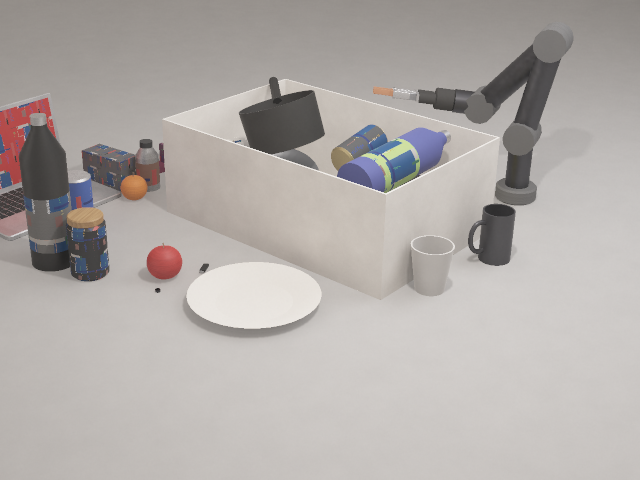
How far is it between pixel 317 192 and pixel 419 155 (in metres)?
0.230

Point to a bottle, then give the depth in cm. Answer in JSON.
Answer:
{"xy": [45, 196], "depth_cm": 189.3}

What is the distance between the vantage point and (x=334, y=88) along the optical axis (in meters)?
3.062

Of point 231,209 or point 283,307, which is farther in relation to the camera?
point 231,209

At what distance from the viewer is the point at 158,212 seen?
2.223 meters

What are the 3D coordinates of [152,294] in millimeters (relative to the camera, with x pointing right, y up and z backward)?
(-320, -104, -1889)

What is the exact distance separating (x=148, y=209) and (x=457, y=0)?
93.34 inches

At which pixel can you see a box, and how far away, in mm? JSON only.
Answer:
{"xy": [108, 165], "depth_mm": 2313}

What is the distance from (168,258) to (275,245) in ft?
0.772

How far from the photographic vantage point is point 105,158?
2.310m

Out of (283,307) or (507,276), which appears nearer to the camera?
(283,307)

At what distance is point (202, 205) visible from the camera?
2.138 m

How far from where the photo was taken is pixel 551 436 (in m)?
1.518

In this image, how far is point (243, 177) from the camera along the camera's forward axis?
2.022 metres

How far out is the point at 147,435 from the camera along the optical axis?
4.929 ft

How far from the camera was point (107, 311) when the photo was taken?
183.0 cm

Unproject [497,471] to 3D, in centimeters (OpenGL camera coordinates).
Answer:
(25.9, -33.8, -144.2)

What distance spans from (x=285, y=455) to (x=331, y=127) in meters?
1.070

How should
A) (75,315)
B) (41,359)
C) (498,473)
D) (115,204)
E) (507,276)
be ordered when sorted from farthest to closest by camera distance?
(115,204) → (507,276) → (75,315) → (41,359) → (498,473)
